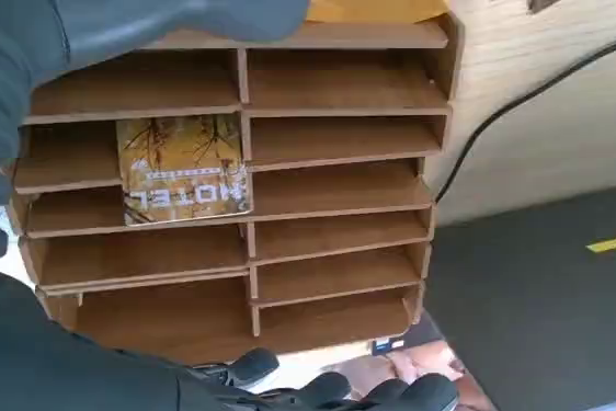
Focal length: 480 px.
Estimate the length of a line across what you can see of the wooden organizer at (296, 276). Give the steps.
Real span ≈ 20.4 cm
Edge pixels: (8, 207), (423, 183)
Span in pixels = √((423 − 8)² + (207 − 183)²) = 416 px
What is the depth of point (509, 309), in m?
0.31
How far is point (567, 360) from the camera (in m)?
0.26
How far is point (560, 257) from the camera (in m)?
0.36
